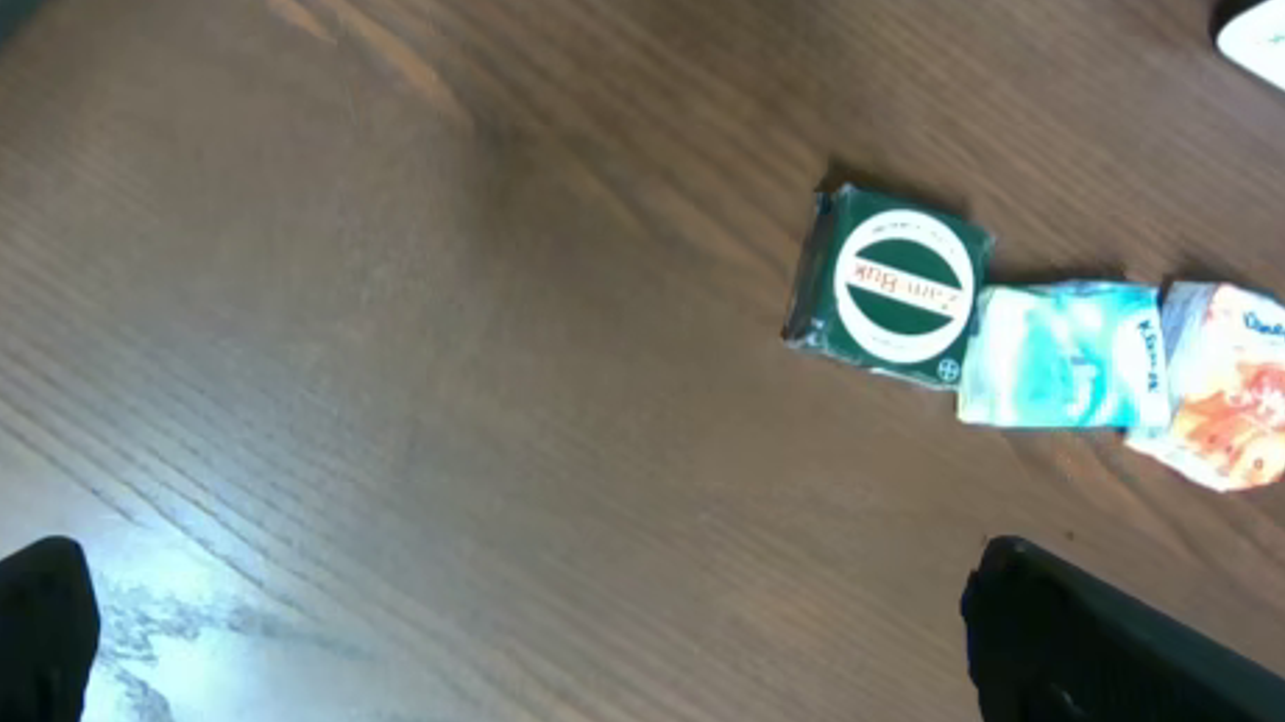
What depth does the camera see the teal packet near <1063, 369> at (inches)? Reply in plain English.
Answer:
The teal packet near <1063, 369> has a depth from the camera of 13.1 inches.
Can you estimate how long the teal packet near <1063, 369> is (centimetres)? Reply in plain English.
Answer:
Along its longest axis, the teal packet near <1063, 369> measures 7.6 centimetres.
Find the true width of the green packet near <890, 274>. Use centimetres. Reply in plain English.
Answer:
The estimated width of the green packet near <890, 274> is 6.4 centimetres.
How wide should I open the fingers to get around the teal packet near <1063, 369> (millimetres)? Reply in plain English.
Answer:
Edge to edge, the teal packet near <1063, 369> spans 53 millimetres.
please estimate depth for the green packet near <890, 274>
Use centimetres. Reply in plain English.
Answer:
The camera sees the green packet near <890, 274> at a depth of 33.0 centimetres.
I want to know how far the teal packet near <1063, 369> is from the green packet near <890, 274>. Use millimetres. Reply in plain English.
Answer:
Between the teal packet near <1063, 369> and the green packet near <890, 274>, the distance is 74 millimetres.
